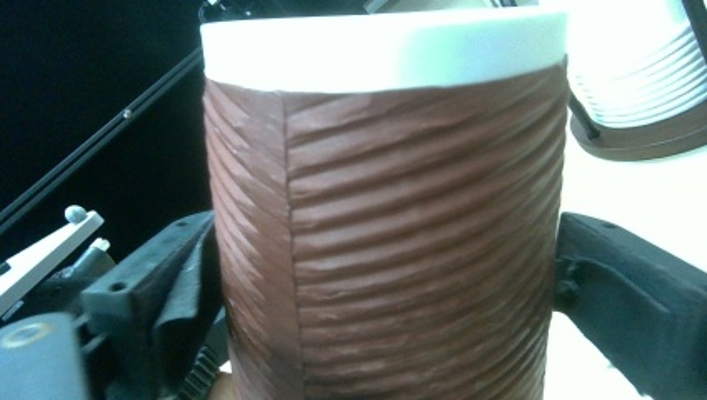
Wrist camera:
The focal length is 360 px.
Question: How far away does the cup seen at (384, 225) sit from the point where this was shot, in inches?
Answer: 2.1 inches

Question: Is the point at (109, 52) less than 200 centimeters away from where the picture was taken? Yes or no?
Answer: yes

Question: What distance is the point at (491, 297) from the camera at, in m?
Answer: 0.062 meters

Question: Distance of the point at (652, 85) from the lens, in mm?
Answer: 197 millimeters

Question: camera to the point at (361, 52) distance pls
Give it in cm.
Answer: 4.5 centimeters

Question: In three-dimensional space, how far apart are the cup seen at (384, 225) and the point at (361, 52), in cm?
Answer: 2.4 centimeters

